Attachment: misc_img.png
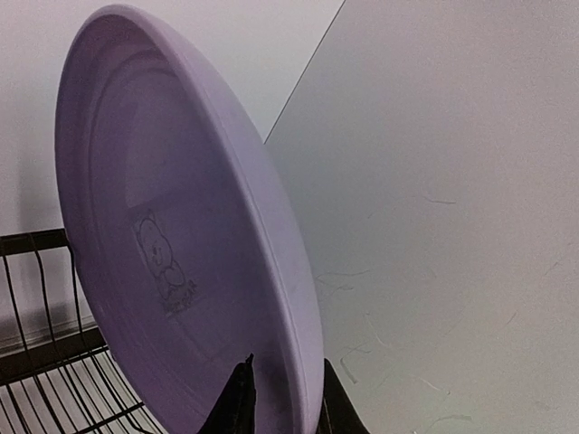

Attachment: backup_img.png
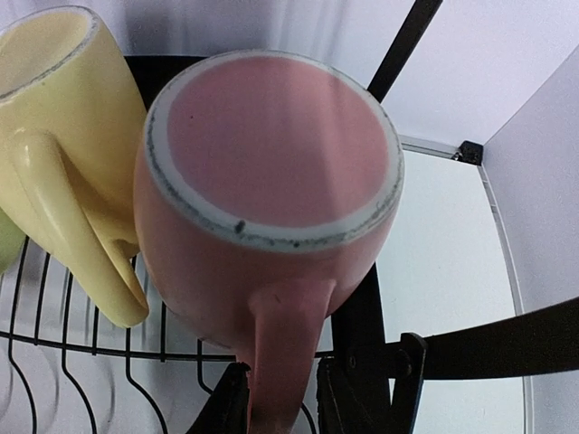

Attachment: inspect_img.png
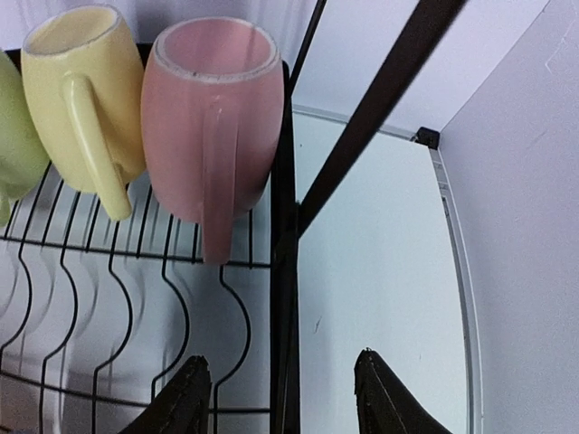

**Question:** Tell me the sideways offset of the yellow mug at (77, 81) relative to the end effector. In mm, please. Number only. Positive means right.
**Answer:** -95

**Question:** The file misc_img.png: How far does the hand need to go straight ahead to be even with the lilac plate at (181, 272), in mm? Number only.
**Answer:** 41

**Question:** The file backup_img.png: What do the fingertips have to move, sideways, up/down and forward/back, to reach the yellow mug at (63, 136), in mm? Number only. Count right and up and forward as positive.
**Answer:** (-60, 77, 12)

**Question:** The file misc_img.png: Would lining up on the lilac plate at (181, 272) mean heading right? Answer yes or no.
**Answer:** no

